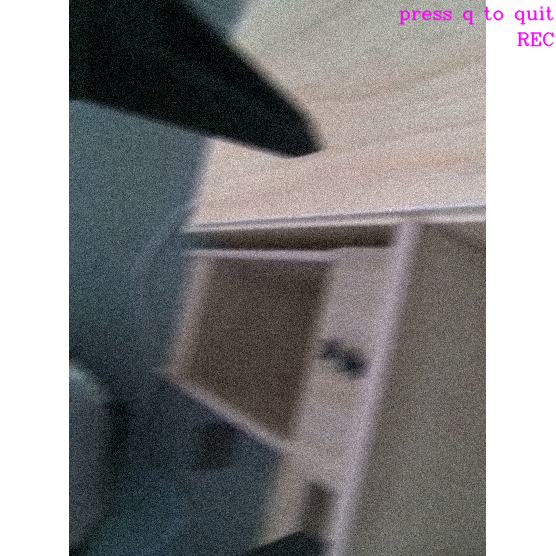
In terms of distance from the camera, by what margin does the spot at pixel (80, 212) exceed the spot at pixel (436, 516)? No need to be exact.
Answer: About 45 cm
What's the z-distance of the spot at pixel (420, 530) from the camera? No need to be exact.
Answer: About 55 cm
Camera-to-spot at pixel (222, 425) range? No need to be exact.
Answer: About 116 cm
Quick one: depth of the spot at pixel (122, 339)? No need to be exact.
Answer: About 106 cm
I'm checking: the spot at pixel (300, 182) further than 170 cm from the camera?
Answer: No
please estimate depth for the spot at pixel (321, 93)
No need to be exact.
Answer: About 74 cm
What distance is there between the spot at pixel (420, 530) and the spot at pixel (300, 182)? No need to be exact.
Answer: About 48 cm
